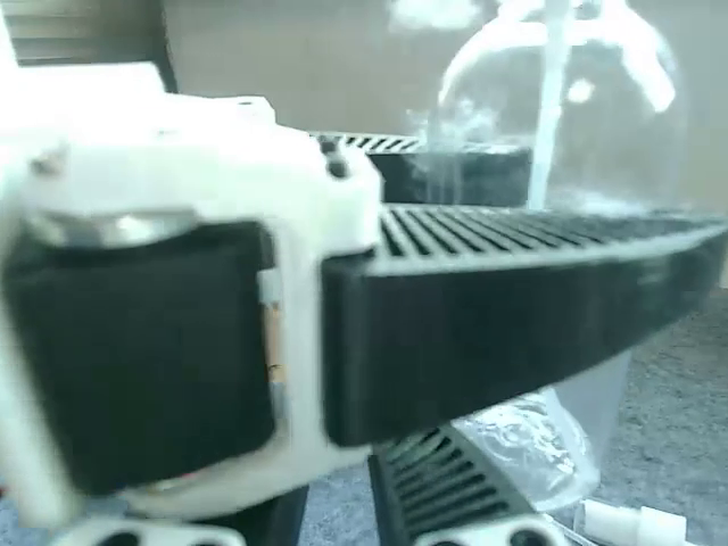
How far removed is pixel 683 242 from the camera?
0.066 m

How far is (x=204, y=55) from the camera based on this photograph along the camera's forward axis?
0.632 meters

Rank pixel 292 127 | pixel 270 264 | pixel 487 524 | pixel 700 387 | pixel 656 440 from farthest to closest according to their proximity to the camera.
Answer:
pixel 292 127 > pixel 700 387 > pixel 656 440 > pixel 487 524 > pixel 270 264

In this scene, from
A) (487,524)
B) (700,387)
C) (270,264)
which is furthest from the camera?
(700,387)

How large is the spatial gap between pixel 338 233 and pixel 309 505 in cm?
22.8

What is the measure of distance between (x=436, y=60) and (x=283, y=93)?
0.200 meters

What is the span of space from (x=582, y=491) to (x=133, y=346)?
0.815ft

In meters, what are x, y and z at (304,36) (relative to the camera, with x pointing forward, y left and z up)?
(0.533, 0.076, 0.246)

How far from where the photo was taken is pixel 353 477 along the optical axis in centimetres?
26.1

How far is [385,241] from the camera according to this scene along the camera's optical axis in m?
0.059

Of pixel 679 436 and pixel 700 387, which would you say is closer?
pixel 679 436

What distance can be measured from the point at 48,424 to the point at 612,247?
66mm

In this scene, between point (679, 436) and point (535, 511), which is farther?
point (679, 436)

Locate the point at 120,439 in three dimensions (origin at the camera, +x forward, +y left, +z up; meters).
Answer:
(0.055, 0.028, -0.018)

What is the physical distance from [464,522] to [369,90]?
1.608 feet

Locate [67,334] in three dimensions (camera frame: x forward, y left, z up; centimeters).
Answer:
(4.9, 3.0, -0.6)

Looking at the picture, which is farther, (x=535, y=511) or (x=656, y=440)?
(x=656, y=440)

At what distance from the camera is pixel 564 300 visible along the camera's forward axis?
2.29 inches

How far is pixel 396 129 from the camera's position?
51.5 centimetres

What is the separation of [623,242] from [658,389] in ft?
0.937

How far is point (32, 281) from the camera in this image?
0.047m

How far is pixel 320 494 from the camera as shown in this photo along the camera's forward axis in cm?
25.4

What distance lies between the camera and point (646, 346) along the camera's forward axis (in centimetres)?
34.2
